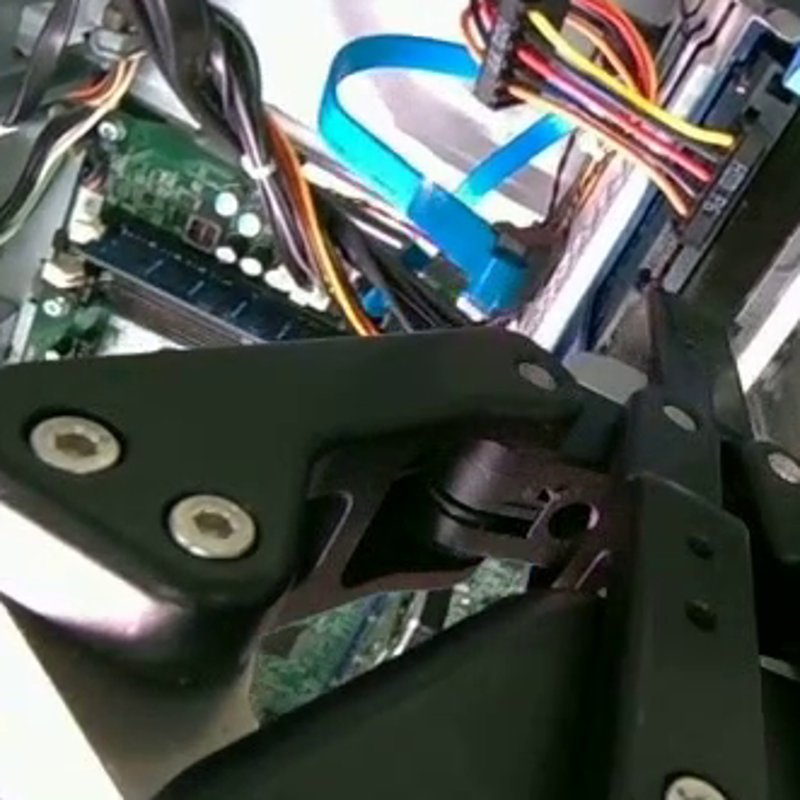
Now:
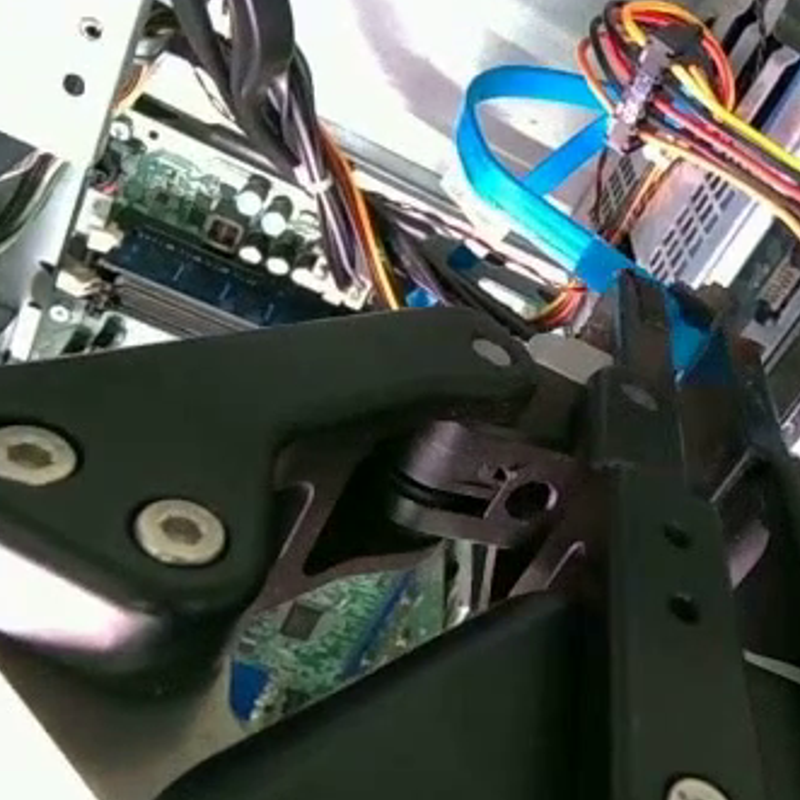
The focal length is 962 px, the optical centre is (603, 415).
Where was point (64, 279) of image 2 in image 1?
[49, 270]
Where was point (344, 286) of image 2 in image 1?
[305, 284]
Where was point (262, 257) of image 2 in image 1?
[237, 257]
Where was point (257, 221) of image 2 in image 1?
[235, 222]
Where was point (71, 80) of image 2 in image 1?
out of view
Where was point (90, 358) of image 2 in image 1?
on the gripper
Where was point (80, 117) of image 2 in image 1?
out of view
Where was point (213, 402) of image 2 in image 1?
on the gripper
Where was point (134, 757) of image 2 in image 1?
on the gripper
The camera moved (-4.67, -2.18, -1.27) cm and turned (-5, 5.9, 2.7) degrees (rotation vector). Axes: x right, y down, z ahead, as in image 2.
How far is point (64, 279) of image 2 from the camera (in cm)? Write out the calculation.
In image 1: (49, 270)
Lens distortion: small
Without the rotation = (49, 270) rotated by (5, -5.9, -2.7) degrees = (-112, 201)
Disparity in x = -112 − 64 = -176 px
Pixels from centre = -112 − 603 = -715 px
Depth = (focal length × move right − pixels from centre × move ahead) / disparity = (962 × (-4.67) − (-715) × (-1.27)) / (-176) = (-4492.54 − 908.05) / (-176) = -5400.59 / (-176) = 30.7 cm
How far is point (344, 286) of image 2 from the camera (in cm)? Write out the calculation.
In image 1: (305, 284)
Lens distortion: small
Without the rotation = (305, 284) rotated by (5, -5.9, -2.7) degrees = (178, 208)
Disparity in x = 178 − 344 = -166 px
Pixels from centre = 178 − 603 = -425 px
Depth = (focal length × move right − pixels from centre × move ahead) / disparity = (962 × (-4.67) − (-425) × (-1.27)) / (-166) = (-4492.54 − 539.75) / (-166) = -5032.29 / (-166) = 30.3 cm
